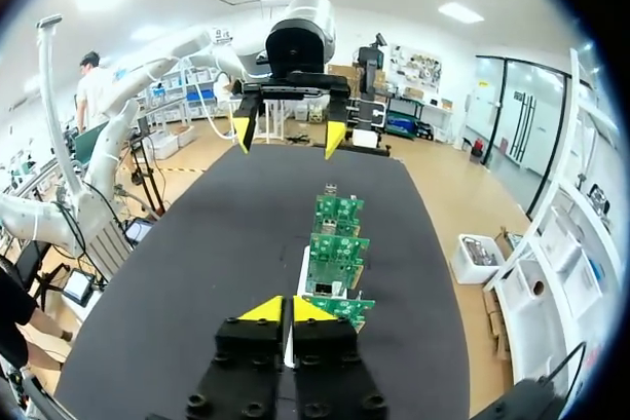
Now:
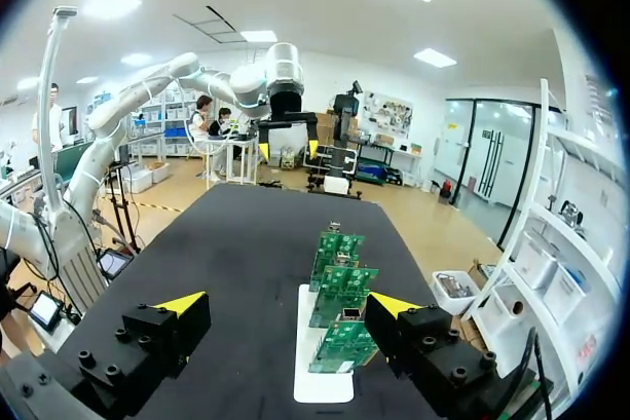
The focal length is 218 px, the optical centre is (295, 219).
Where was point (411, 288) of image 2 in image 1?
[422, 255]
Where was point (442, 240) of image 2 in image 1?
[471, 201]
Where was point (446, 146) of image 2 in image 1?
[477, 104]
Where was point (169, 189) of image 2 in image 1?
[195, 151]
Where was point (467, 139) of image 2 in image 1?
[498, 98]
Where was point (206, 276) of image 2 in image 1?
[218, 240]
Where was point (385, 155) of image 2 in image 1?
[415, 109]
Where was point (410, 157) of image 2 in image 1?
[441, 112]
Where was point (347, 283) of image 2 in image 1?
[337, 252]
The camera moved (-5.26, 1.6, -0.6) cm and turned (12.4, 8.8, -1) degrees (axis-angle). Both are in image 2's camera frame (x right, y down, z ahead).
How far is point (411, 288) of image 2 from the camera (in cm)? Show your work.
Match in image 1: (422, 255)
Lens distortion: too large to triangulate
Depth ≈ 42.0 cm
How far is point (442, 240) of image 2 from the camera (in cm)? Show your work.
Match in image 1: (471, 201)
Lens distortion: too large to triangulate
Depth ≈ 221.5 cm
